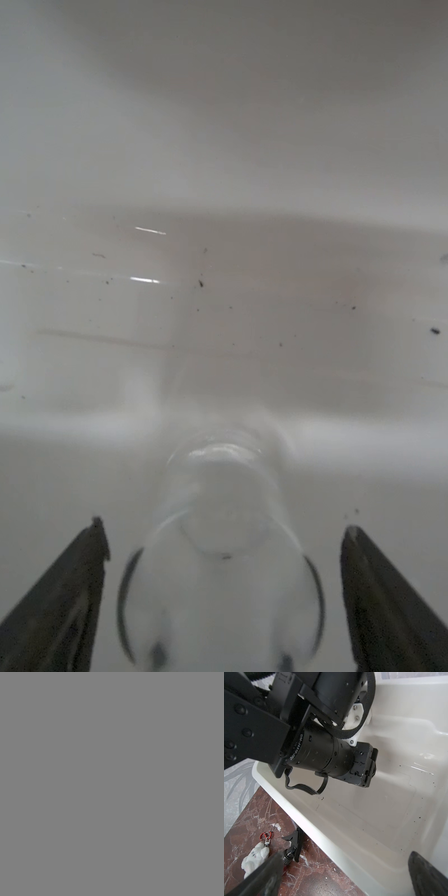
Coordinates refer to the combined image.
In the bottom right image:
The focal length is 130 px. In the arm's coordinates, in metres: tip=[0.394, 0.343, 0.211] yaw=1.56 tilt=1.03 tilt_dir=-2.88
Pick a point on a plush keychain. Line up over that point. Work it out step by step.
Plush keychain: at (254, 858)
Going straight down, the gripper lands at: (354, 857)
Gap right in the picture ~ -0.326 m
Gap up in the picture ~ 0.001 m
Picture right, in the arm's axes = (cos(yaw), sin(yaw)) = (cos(1.56), sin(1.56)) = (0.011, 1.000)
Picture up, in the arm's axes = (-sin(yaw), cos(yaw)) = (-1.000, 0.011)
Move = gap right * picture right + gap up * picture up = -0.326 * (0.011, 1.000) + 0.001 * (-1.000, 0.011) = (-0.005, -0.326) m
Goal = tip + move = (0.394, 0.343) + (-0.005, -0.326) = (0.389, 0.017) m
Length of the move = sqrt((-0.005)**2 + (-0.326)**2) = 0.326 m
Lined up already (within 0.02 m)? 0.326 >= 0.02, so no
